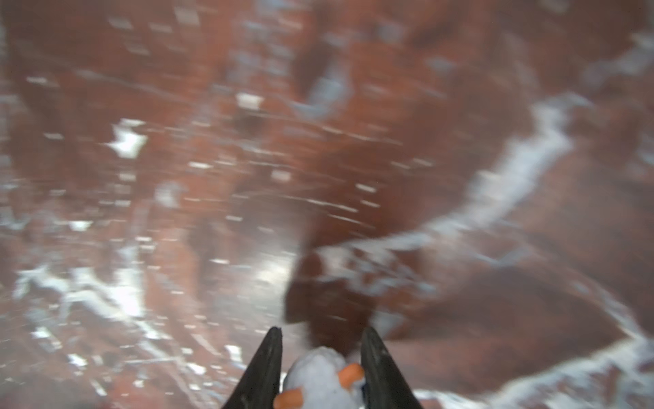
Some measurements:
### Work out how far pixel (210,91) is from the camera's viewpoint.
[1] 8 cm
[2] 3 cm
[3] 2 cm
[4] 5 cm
1

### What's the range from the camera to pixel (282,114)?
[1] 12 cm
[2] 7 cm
2

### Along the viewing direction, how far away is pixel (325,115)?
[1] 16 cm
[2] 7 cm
2

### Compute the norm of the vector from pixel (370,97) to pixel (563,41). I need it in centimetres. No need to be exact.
5 cm

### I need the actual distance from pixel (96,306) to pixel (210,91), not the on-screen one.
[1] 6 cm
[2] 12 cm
2

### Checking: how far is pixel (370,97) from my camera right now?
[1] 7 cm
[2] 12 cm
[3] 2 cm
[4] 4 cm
1

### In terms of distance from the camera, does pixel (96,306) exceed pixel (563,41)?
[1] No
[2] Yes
2

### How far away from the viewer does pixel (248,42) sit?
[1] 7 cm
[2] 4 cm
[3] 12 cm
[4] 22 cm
1

